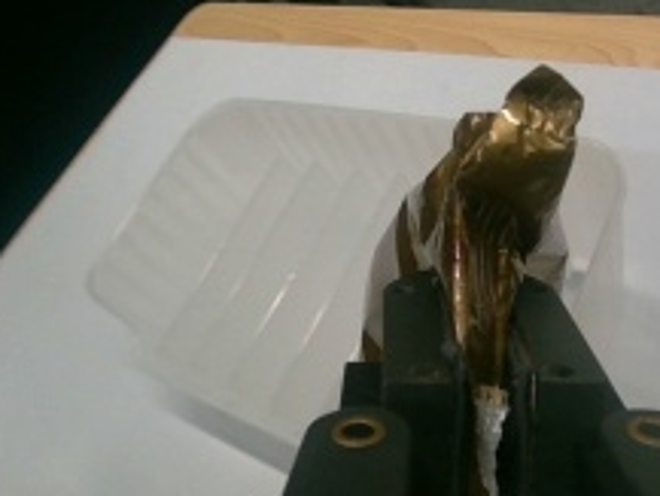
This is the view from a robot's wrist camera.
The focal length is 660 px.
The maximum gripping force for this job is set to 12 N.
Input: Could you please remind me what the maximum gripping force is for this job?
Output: The maximum gripping force is 12 N.
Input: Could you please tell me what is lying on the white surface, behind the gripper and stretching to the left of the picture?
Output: It is a translucent plastic tray with ridges.
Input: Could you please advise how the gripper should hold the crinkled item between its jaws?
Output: Please hold it with gentle, steady pressure so that it is not crushed or torn.
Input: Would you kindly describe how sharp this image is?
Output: The image is rather soft and slightly blurry, with little fine detail.
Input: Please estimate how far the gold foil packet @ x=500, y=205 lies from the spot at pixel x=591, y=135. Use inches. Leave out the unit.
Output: 11.4
